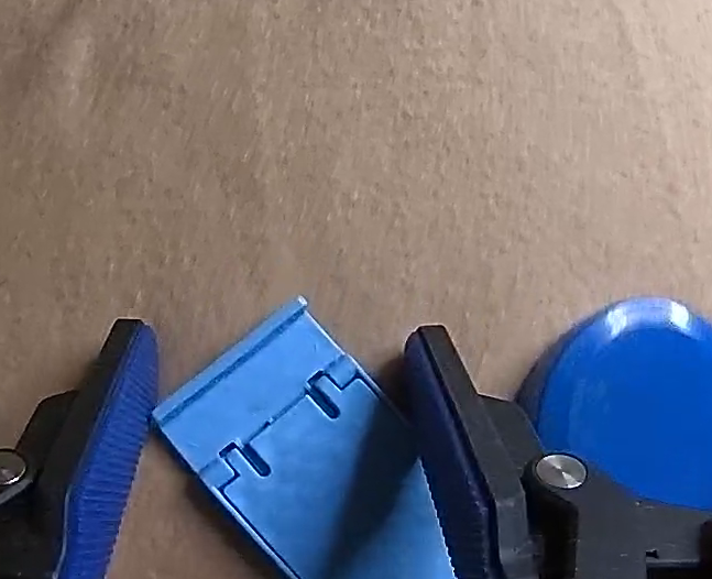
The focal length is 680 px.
The light blue plastic stand at pixel (309, 490) has a depth from the camera of 0.119 meters.
From the lens, the surface at (512, 314) is about 0.136 meters away.
The range from the camera to the surface at (53, 495) is 0.076 meters.
The depth gap between the surface at (386, 544) and the farther surface at (468, 41) is 0.033 meters.
The camera depth at the surface at (58, 301) is 0.127 meters.
The surface at (1, 321) has a depth from the camera of 0.124 meters.
